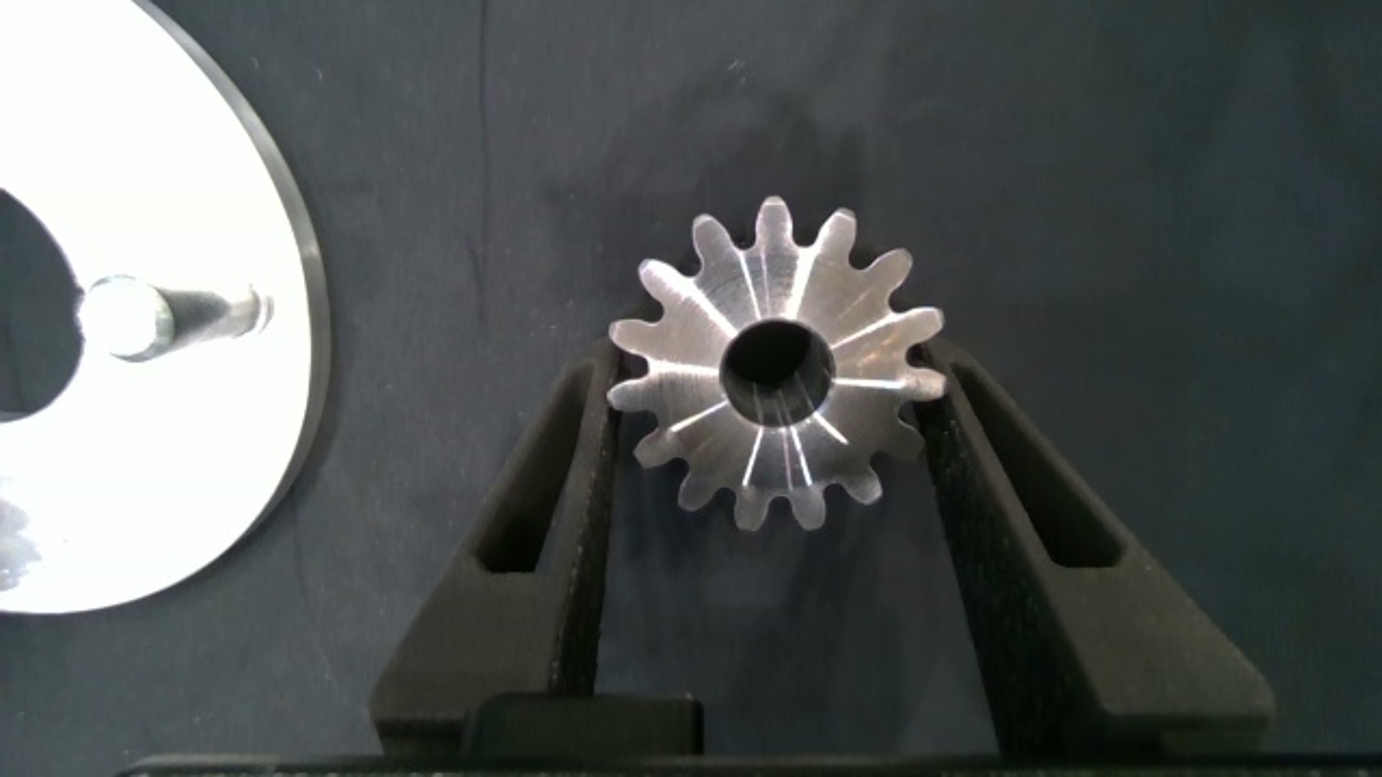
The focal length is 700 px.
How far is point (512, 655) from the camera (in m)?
0.068
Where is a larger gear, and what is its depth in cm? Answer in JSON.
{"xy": [780, 385], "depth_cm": 12.6}
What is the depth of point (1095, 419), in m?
0.145
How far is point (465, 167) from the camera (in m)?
0.135
